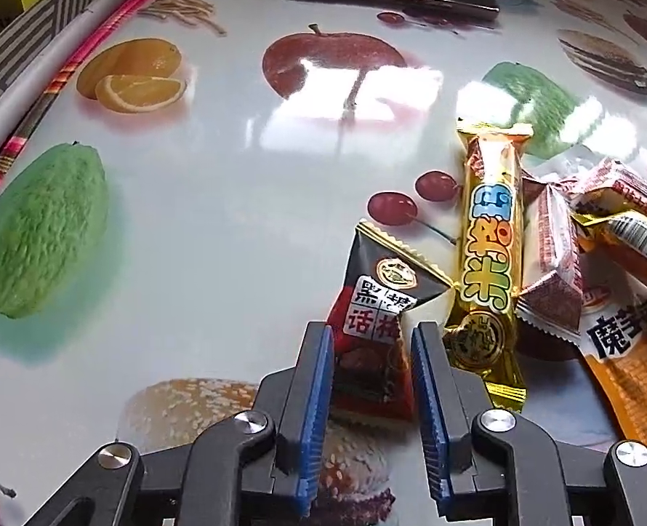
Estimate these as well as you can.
Can you tell how far the long gold bar at pixel (x=489, y=266) is from the camera? [cm] Roughly is fine.
=> approximately 14 centimetres
Tell me the distance from the viewpoint to the dark red packet at pixel (x=382, y=310). [cm] Roughly is fine.
=> approximately 13 centimetres
Order the point at (x=474, y=128) and the point at (x=611, y=427) by distance to the camera: which is closest?
=> the point at (x=611, y=427)
